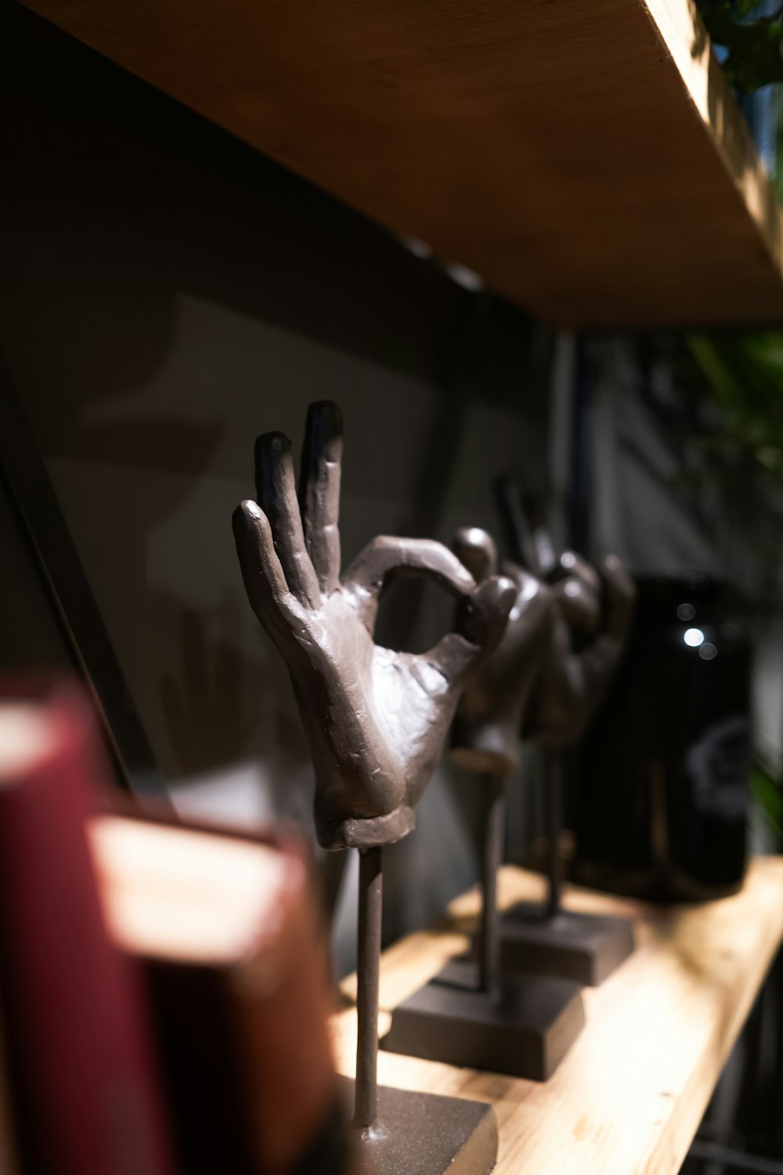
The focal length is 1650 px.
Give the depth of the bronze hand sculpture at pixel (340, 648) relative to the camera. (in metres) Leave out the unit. 0.619
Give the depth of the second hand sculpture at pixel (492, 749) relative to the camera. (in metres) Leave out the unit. 0.770
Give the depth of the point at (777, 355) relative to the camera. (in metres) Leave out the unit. 1.117
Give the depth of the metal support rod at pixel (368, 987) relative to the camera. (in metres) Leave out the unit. 0.646
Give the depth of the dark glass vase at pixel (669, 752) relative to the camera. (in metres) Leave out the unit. 0.995
